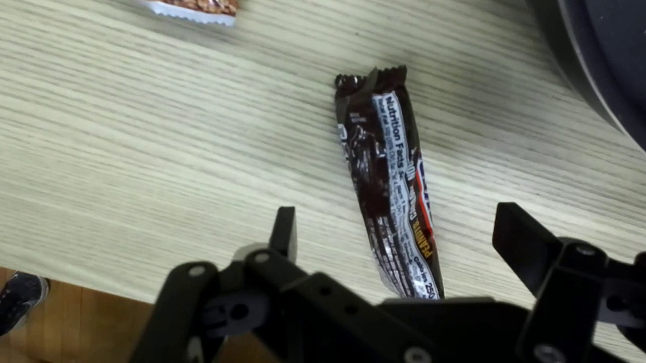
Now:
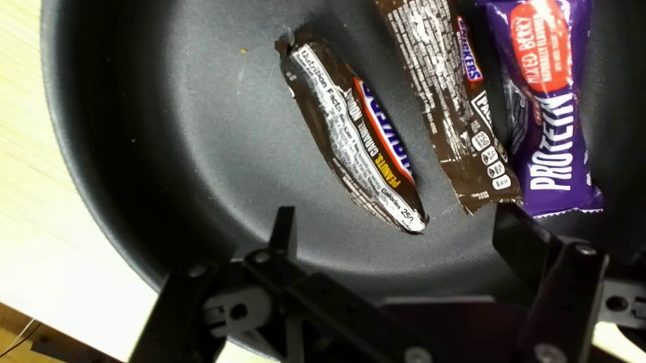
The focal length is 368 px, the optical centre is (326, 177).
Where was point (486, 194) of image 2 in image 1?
out of view
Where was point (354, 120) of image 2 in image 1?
moved
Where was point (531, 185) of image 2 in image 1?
out of view
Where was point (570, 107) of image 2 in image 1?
out of view
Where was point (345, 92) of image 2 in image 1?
moved
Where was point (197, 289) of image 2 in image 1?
on the gripper
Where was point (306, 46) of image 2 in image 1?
moved
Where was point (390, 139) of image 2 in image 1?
moved
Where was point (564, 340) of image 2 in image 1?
on the gripper
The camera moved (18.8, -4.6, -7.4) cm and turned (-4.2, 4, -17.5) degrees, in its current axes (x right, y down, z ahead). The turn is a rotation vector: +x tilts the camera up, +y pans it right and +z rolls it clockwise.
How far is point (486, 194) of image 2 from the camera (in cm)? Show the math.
In image 1: out of view, so can't triangulate
Depth ≈ 18.8 cm
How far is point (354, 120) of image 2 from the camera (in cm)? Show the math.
In image 1: it moved, so can't triangulate
Depth ≈ 18.2 cm
